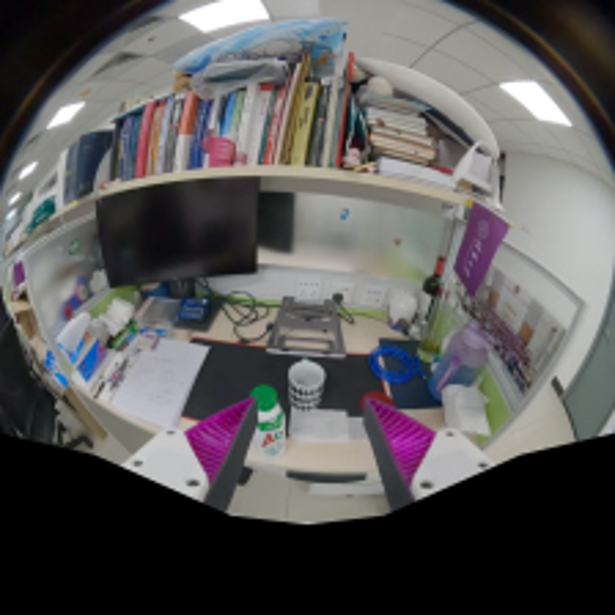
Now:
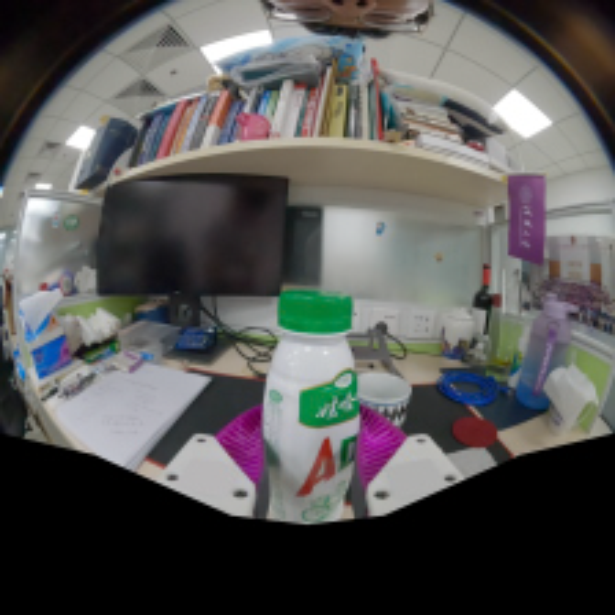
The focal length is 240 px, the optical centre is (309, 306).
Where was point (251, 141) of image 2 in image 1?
[217, 167]
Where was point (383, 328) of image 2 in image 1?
[338, 298]
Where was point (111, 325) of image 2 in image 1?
[128, 313]
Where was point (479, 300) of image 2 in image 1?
[428, 285]
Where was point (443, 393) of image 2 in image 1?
[369, 366]
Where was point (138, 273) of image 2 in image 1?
[141, 266]
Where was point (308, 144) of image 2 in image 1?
[269, 173]
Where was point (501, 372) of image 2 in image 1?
[428, 353]
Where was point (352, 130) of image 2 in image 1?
[316, 142]
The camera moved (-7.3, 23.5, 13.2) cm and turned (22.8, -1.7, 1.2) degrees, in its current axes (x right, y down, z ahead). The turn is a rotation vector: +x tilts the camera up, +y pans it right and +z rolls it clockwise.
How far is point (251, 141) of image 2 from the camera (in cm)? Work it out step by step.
Match in image 1: (217, 167)
Lens distortion: too large to triangulate
Depth ≈ 39.9 cm
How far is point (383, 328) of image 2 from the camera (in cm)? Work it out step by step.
Match in image 1: (338, 298)
Lens distortion: small
Without the rotation = (338, 298) rotated by (-22.8, 1.7, -1.2) degrees = (348, 397)
Parallax in y = 397 - 328 = 69 px
Pixels from centre = 397 - 306 = 91 px
Depth = (focal length * move down - pixels from centre * move ahead) / parallax = (240 * 23.5 - 91 * 13.2) / 69 = (5640 - 1201.2) / 69 = 4438.8 / 69 = 64.3 cm
